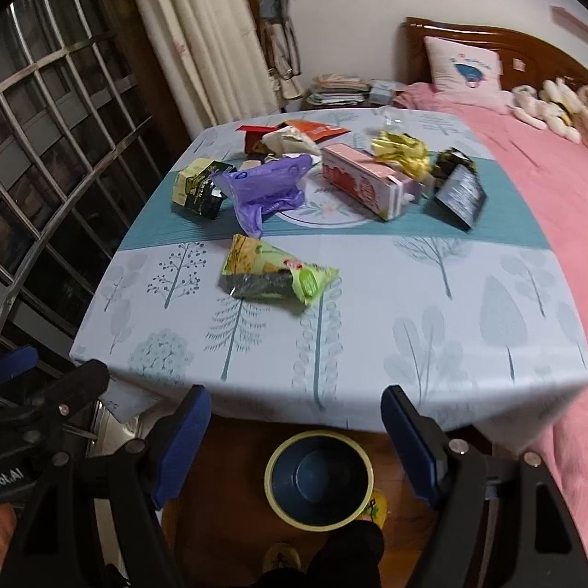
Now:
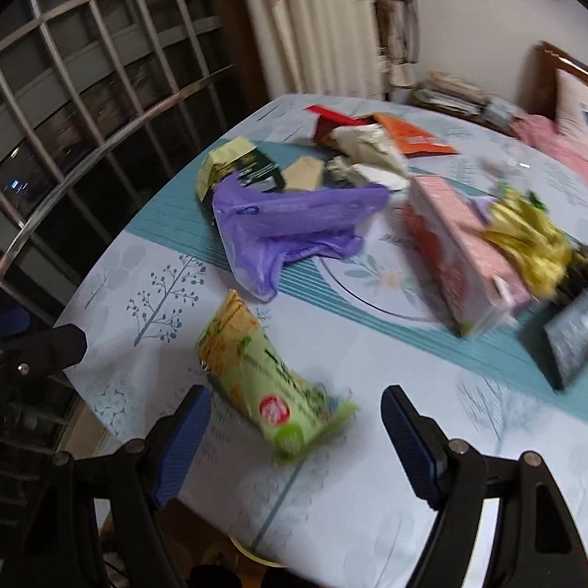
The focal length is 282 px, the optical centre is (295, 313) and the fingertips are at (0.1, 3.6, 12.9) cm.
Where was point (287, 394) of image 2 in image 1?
[296, 259]
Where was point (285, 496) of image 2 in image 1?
[320, 340]
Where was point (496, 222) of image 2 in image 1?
[377, 150]
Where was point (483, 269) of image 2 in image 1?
[379, 175]
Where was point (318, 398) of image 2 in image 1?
[313, 265]
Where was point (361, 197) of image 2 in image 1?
[296, 162]
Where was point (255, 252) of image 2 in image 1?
[242, 210]
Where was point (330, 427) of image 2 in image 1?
[328, 279]
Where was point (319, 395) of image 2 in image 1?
[314, 265]
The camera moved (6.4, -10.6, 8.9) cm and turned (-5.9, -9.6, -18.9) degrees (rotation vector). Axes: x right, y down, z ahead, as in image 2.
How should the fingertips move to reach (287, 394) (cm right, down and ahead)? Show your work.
Match in image 1: (296, 259)
Lens distortion: small
Without the rotation = (296, 259) rotated by (5.9, 9.6, 18.9) degrees = (367, 239)
Disparity in y = 239 - 394 = -155 px
Pixels from centre = 239 - 313 = -74 px
Depth = (focal length * move down - pixels from centre * move ahead) / disparity = (282 * (-10.6) - (-74) * 8.9) / (-155) = (-2989.2 - (-658.6)) / (-155) = -2330.6 / (-155) = 15.0 cm
Right of the camera = (x - centre x) * depth / focal length = (287 - 295) * 15.0 / 282 = -0.4 cm
Down from the camera = (y - centre y) * depth / focal length = (394 - 313) * 15.0 / 282 = 4.3 cm
Offset = (right, down, depth) - fingertips = (-0.4, 4.3, 15.0) - (0.1, 3.6, 12.9) = (-0.5, 0.7, 2.1) cm
Would the fingertips close on that exact spot? no
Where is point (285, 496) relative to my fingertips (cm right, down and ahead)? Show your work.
Match in image 1: (320, 340)
Lens distortion: too large to triangulate
Depth: about 15.4 cm
Right of the camera: about -0.6 cm
Down from the camera: about 11.8 cm
Offset = (right, down, depth) - fingertips = (-0.6, 11.8, 15.4) - (0.1, 3.6, 12.9) = (-0.7, 8.2, 2.5) cm
Would the fingertips close on that exact spot? no
